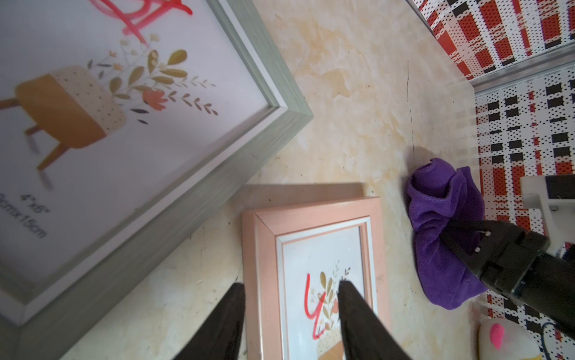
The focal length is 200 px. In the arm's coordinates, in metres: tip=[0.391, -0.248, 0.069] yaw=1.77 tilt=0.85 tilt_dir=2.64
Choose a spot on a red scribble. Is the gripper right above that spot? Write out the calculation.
Red scribble: pixel (316, 314)
Going straight down, the gripper lands at: (248, 269)
Error right in the image ≈ 0.065 m
Error up in the image ≈ -0.046 m
Image right, in the arm's axes = (cos(yaw), sin(yaw)) = (cos(1.77), sin(1.77)) = (-0.198, 0.980)
Image up, in the arm's axes = (-sin(yaw), cos(yaw)) = (-0.980, -0.198)
Move = error right × image right + error up × image up = 0.065 × (-0.198, 0.980) + (-0.046) × (-0.980, -0.198) = (0.032, 0.073) m
Goal = tip + move = (0.391, -0.248) + (0.032, 0.073) = (0.423, -0.175) m
Distance to move = √(0.032² + 0.073²) = 0.080 m
Lined up (within 0.02 m)? 0.080 ≥ 0.02, so no
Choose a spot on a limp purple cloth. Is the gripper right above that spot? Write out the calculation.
Limp purple cloth: pixel (444, 194)
Going straight down, the gripper lands at: (248, 269)
Error right in the image ≈ 0.256 m
Error up in the image ≈ 0.052 m
Image right, in the arm's axes = (cos(yaw), sin(yaw)) = (cos(1.77), sin(1.77)) = (-0.198, 0.980)
Image up, in the arm's axes = (-sin(yaw), cos(yaw)) = (-0.980, -0.198)
Move = error right × image right + error up × image up = 0.256 × (-0.198, 0.980) + 0.052 × (-0.980, -0.198) = (-0.102, 0.241) m
Goal = tip + move = (0.391, -0.248) + (-0.102, 0.241) = (0.289, -0.007) m
Distance to move = √((-0.102)² + 0.241²) = 0.262 m
Lined up (within 0.02 m)? 0.262 ≥ 0.02, so no
